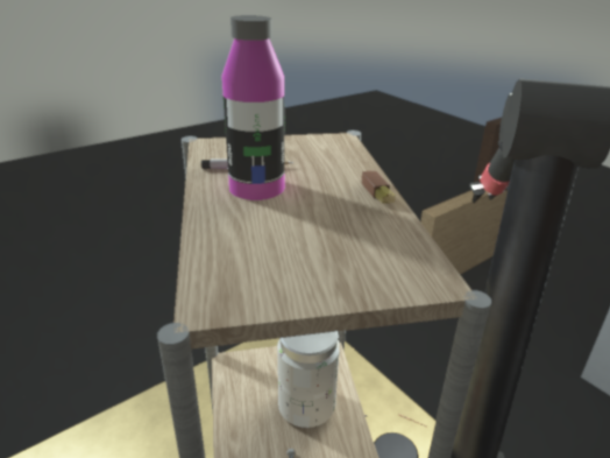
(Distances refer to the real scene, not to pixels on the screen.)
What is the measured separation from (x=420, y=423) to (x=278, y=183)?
748 mm

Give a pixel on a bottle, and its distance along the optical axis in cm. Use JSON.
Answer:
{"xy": [254, 111], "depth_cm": 36.6}

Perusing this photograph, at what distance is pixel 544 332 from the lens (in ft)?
8.401

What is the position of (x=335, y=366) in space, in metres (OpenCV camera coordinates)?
(0.035, 0.155, 0.551)

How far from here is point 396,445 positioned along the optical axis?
0.890m

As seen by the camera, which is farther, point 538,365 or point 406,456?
point 538,365

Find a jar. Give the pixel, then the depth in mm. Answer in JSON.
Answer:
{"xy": [307, 378], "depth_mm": 534}

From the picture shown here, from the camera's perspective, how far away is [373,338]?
2512 millimetres

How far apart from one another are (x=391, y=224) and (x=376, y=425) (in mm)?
714

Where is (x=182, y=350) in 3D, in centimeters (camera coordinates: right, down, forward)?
(-6.6, 6.6, 26.8)

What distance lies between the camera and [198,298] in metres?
0.295

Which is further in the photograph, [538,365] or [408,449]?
[538,365]

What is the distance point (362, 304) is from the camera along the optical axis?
29.2 centimetres

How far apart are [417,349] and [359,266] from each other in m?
2.266

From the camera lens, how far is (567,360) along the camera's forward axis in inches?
94.11

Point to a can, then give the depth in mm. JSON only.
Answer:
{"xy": [397, 456], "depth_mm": 872}

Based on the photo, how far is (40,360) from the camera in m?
2.365

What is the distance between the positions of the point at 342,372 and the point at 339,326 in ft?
1.287

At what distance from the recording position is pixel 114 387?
7.324ft

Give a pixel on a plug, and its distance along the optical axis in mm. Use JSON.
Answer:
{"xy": [377, 187], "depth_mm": 406}
